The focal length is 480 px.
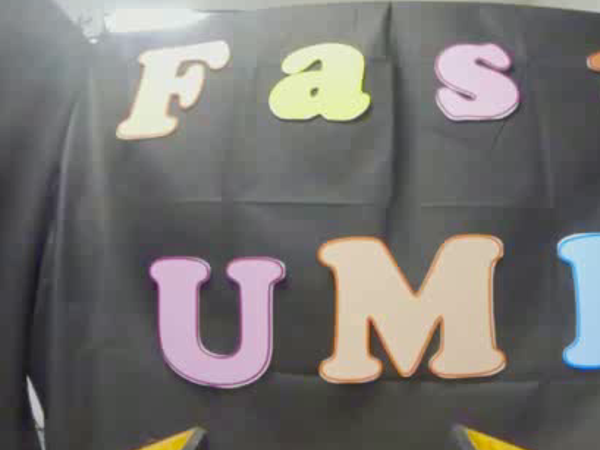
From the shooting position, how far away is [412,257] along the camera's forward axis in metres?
0.925

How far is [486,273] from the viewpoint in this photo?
0.880 meters

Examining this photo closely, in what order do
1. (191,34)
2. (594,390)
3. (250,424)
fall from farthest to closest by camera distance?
1. (191,34)
2. (250,424)
3. (594,390)

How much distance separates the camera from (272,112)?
109.2cm

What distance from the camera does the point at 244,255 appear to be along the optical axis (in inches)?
39.57

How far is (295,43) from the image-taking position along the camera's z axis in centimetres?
114.5

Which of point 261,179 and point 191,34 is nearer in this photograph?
point 261,179

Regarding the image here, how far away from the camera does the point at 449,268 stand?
0.899 metres

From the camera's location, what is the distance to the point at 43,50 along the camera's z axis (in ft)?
3.521

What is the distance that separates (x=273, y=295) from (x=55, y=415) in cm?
63.9

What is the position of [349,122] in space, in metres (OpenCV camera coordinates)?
(0.107, -0.261, 1.039)

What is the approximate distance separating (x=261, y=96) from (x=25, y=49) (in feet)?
2.099

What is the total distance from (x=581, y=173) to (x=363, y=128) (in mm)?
488

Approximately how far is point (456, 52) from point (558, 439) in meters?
1.002

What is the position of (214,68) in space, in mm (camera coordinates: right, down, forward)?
(-226, -468, 1181)

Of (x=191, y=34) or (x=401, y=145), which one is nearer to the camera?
(x=401, y=145)

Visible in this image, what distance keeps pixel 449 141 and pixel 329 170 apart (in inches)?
10.57

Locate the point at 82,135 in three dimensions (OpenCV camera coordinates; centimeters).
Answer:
(-58.7, -28.0, 118.8)

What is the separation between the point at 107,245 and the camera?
3.560ft

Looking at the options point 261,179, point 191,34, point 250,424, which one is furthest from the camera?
point 191,34

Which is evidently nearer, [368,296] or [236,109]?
[368,296]

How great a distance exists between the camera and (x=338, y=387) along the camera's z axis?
0.886 m

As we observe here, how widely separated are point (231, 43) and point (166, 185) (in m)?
0.473
